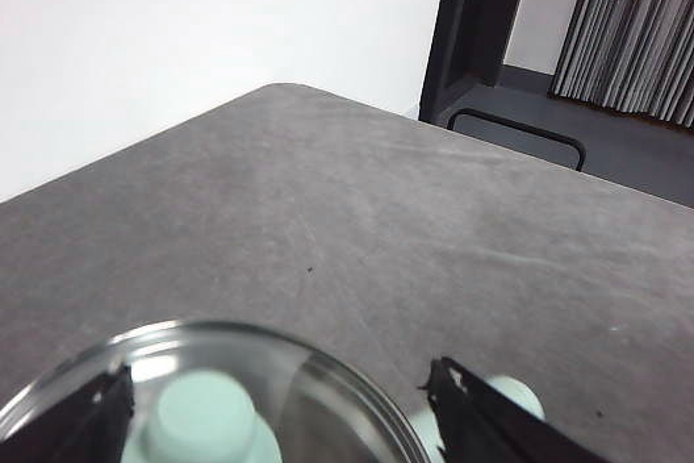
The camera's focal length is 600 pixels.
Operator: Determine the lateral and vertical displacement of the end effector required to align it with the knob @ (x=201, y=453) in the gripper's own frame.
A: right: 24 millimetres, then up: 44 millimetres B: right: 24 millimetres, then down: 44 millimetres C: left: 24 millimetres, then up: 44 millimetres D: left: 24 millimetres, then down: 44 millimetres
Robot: D
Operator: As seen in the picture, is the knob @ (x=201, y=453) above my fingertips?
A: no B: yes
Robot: A
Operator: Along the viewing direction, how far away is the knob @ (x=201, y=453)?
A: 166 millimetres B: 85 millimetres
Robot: A
